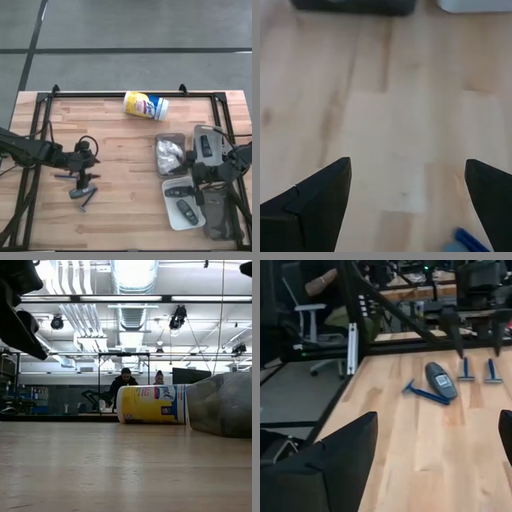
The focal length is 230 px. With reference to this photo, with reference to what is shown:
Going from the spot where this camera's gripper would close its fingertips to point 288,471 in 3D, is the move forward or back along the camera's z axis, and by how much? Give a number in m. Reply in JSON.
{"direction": "back", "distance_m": 0.046}

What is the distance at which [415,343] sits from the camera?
70.2cm

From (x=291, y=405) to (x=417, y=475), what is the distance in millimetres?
2030

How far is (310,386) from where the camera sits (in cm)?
241.1

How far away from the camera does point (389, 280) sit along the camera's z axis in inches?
75.86

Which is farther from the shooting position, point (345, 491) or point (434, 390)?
point (434, 390)

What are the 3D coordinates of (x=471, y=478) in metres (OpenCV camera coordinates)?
(0.119, 0.129, 0.303)

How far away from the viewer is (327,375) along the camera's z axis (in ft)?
8.336

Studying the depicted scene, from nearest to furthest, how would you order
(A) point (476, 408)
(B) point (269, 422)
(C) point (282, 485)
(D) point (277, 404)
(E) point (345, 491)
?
(C) point (282, 485) → (E) point (345, 491) → (A) point (476, 408) → (B) point (269, 422) → (D) point (277, 404)

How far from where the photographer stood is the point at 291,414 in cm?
204.7

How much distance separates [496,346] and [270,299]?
62.3cm

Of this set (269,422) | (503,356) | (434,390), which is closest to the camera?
(434,390)

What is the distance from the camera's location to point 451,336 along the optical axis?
0.379 m

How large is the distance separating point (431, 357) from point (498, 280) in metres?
0.343

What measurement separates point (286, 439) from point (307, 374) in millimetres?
2393

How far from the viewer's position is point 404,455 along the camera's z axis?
1.193ft

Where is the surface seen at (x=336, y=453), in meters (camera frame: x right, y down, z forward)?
(-0.014, 0.019, 0.069)

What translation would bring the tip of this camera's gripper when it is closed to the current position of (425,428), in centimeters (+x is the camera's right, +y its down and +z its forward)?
(4.4, 5.9, 29.8)

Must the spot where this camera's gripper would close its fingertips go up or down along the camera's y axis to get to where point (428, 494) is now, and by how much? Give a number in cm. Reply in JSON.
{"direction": "down", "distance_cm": 12.7}

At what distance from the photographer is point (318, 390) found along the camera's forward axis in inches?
90.40

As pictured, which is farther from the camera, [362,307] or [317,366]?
[317,366]

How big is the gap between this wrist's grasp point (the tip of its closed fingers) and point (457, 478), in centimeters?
24.2

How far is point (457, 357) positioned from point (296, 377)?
2.341 meters

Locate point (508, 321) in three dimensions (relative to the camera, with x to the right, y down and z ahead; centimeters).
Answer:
(20.2, -10.6, 34.8)

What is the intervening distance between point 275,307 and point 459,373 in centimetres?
54.3

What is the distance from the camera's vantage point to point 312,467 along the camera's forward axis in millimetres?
62
